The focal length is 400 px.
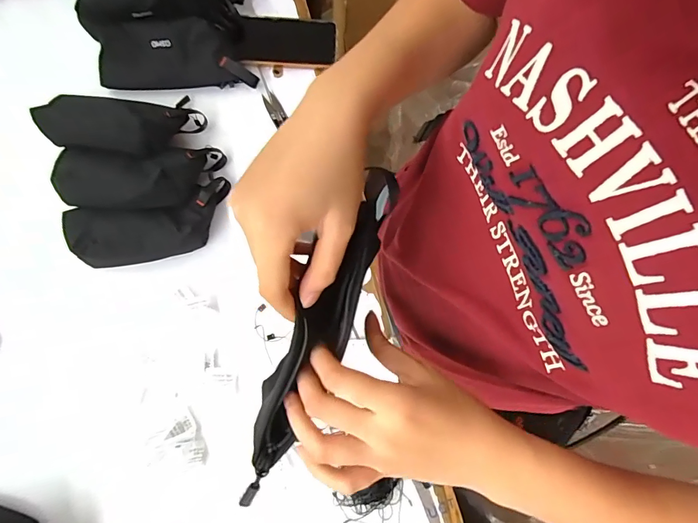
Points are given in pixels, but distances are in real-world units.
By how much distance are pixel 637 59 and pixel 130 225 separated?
52.5 cm

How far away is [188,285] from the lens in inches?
20.63

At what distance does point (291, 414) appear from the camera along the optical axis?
10.14 inches

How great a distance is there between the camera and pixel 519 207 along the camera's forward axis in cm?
20.8

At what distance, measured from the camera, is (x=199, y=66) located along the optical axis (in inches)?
21.60

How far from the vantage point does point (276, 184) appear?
215 millimetres

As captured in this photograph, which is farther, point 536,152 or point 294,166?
point 294,166

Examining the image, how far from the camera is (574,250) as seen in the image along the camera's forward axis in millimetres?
183

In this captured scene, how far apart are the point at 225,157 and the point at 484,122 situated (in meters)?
0.428

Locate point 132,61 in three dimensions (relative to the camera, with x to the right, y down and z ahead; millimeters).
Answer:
(-303, -281, 554)

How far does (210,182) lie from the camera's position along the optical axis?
535mm

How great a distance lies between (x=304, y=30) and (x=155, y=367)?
0.522 meters

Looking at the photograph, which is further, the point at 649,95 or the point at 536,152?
the point at 536,152

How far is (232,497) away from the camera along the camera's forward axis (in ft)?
1.608

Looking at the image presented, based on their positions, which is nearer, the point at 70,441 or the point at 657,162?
the point at 657,162

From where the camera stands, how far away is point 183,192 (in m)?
0.518

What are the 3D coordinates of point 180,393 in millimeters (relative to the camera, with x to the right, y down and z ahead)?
(-216, 168, 505)

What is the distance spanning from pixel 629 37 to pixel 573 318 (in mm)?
124

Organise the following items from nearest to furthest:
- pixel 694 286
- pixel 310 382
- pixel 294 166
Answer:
pixel 694 286
pixel 294 166
pixel 310 382

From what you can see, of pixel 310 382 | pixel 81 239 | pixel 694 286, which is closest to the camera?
pixel 694 286

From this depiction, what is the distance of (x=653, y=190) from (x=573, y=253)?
0.128ft

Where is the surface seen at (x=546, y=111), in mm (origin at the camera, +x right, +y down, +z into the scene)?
(91, -69, 182)

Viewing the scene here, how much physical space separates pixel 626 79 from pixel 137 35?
0.596 metres
